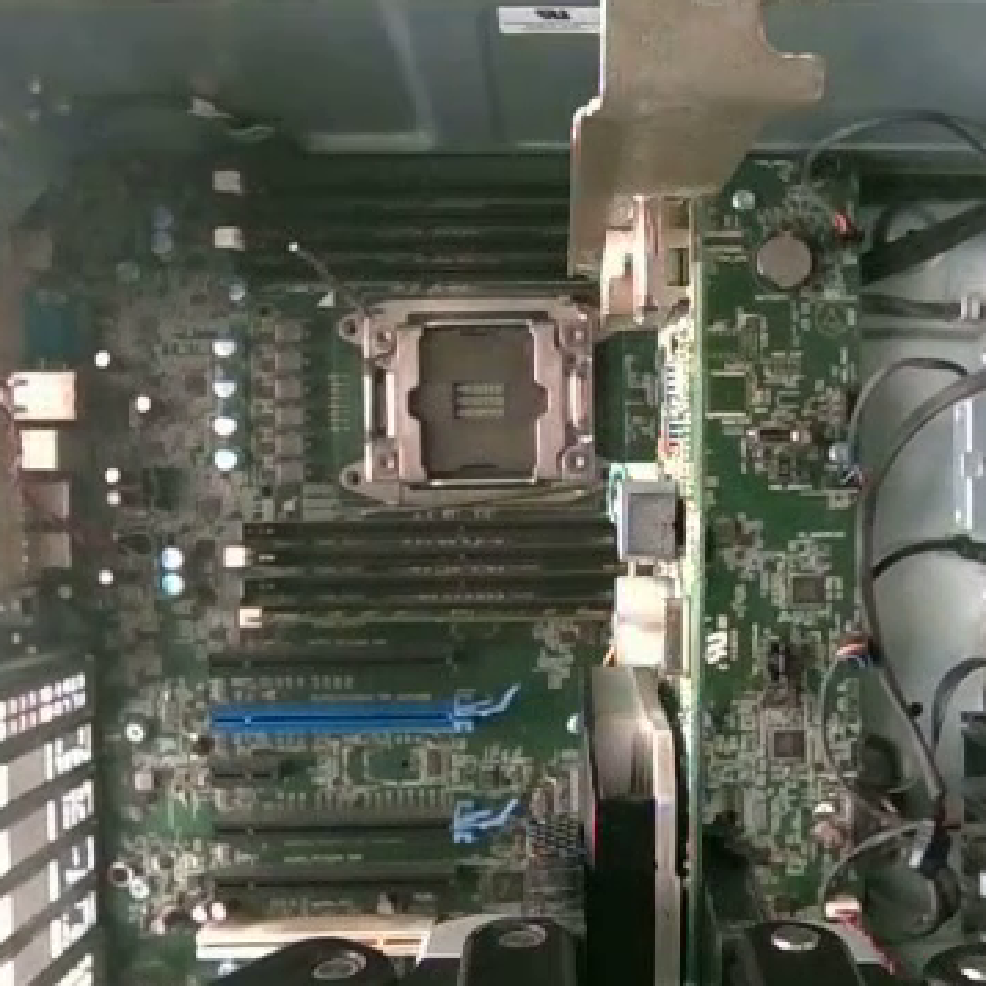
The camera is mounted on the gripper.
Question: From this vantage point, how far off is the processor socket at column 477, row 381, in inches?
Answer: 15.8in

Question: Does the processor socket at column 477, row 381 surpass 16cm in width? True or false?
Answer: false

